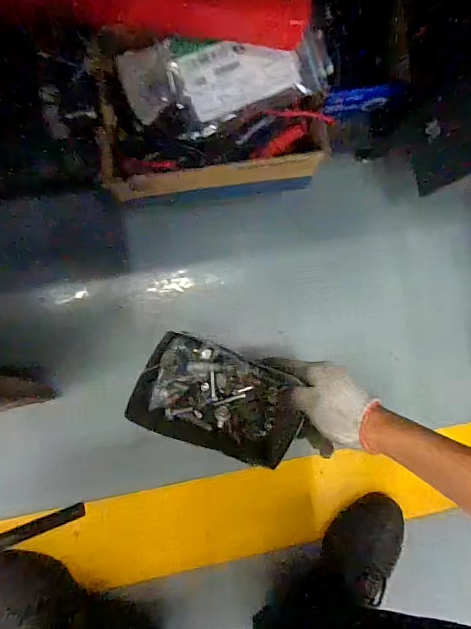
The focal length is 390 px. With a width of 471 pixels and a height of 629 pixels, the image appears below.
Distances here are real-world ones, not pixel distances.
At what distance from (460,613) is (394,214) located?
2.081ft

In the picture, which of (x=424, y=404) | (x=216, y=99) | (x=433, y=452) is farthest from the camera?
(x=424, y=404)

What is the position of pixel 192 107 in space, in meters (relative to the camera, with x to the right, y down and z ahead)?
(-0.049, -0.237, 0.451)

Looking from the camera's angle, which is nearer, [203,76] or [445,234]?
[203,76]

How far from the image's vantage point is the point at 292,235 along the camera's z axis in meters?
0.699

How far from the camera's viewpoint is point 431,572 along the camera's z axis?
0.627m

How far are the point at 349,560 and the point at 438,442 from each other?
326 millimetres

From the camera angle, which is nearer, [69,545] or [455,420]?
[69,545]

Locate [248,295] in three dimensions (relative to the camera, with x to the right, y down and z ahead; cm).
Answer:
(2.4, -3.6, 73.8)

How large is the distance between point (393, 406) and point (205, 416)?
1.378 feet

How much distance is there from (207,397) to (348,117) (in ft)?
1.477

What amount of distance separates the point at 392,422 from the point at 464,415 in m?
0.355

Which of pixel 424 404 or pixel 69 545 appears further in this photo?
pixel 424 404

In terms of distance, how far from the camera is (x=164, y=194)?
0.600m

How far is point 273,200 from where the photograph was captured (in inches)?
26.35

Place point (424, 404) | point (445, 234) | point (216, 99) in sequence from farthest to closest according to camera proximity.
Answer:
point (424, 404)
point (445, 234)
point (216, 99)

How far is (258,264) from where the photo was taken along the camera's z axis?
2.358 feet

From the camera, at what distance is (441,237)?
0.655m

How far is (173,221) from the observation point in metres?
0.631

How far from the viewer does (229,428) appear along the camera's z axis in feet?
1.824

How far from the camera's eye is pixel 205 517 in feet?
2.038

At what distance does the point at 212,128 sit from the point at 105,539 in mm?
598

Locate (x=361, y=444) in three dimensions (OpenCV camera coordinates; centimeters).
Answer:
(13.2, 13.6, 41.1)
